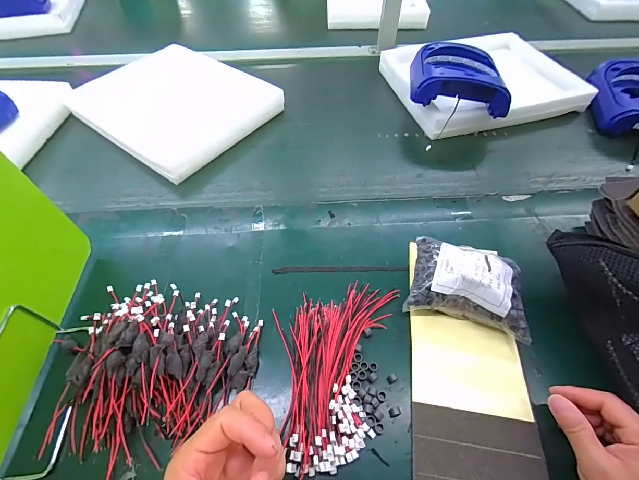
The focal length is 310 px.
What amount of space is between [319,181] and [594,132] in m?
0.542

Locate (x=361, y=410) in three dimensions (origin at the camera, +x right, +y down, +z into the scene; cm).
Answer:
(4.3, 17.4, 31.8)

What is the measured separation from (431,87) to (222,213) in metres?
0.411

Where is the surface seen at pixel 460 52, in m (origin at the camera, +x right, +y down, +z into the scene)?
(0.284, -0.378, 0.630)

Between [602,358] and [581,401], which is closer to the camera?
[581,401]

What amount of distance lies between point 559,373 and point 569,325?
0.065 meters

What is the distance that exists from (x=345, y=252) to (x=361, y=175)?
0.567 feet

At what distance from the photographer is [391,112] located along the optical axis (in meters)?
0.761

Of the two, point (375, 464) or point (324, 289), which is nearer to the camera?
point (375, 464)

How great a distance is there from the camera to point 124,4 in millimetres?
1041

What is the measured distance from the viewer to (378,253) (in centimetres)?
44.4

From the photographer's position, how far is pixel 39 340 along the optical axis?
13.44 inches

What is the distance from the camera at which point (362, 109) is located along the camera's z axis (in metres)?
0.796

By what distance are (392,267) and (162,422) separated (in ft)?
1.035

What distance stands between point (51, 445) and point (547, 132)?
2.803ft

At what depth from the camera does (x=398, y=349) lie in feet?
1.180

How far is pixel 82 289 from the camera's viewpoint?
1.332 feet

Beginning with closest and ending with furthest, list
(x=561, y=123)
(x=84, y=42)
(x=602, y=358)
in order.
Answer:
(x=602, y=358)
(x=561, y=123)
(x=84, y=42)

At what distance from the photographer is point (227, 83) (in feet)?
2.164

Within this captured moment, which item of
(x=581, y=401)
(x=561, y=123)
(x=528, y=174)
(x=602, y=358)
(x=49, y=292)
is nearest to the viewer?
(x=581, y=401)

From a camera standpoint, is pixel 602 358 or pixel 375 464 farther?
pixel 602 358

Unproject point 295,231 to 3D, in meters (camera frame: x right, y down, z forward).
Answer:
(-0.036, -0.012, 0.470)

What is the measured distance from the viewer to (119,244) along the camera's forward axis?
0.451 m
